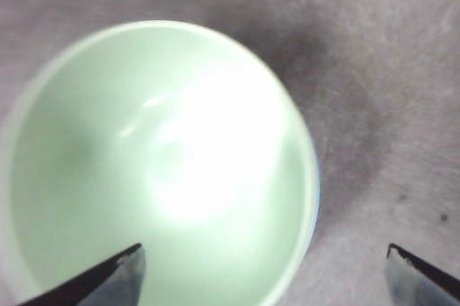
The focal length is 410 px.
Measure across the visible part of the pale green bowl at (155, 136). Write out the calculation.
Physical size ≈ 15.2 cm
Edges: (23, 96), (289, 282)
Size in the image = √((289 - 23)² + (282 - 96)²) = 325 px
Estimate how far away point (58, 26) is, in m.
0.271
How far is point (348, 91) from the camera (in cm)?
23.6
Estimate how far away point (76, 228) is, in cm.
21.0
